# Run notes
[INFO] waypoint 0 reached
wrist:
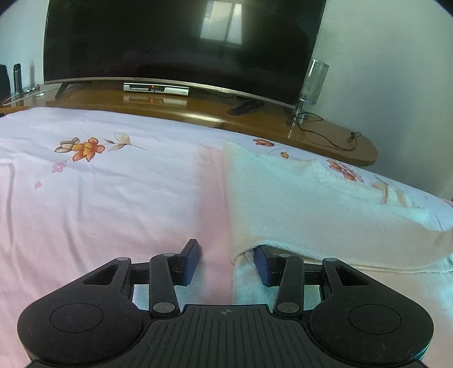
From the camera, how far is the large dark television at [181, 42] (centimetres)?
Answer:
about 58 cm
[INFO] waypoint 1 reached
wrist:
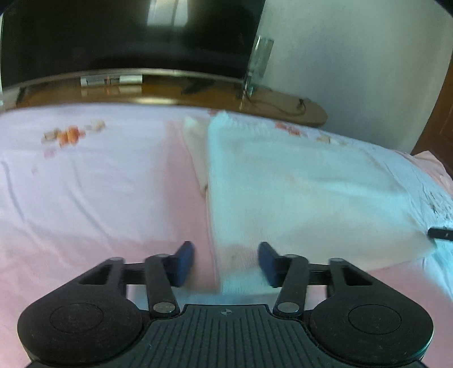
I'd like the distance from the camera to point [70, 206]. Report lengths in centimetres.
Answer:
about 15 cm
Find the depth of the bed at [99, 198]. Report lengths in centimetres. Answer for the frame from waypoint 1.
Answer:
about 17 cm
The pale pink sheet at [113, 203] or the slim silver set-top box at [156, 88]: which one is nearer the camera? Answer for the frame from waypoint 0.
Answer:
the pale pink sheet
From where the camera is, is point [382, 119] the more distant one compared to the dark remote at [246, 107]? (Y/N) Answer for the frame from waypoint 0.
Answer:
Y
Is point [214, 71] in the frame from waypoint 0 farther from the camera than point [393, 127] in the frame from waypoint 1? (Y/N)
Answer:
N
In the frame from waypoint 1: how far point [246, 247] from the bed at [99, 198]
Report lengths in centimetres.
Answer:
about 14 cm
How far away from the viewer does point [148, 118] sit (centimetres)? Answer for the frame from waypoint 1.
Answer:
about 30 cm
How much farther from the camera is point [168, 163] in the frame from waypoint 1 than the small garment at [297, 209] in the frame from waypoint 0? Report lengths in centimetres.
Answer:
4 cm
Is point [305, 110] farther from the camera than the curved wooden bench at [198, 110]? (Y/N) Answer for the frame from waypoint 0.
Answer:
Y
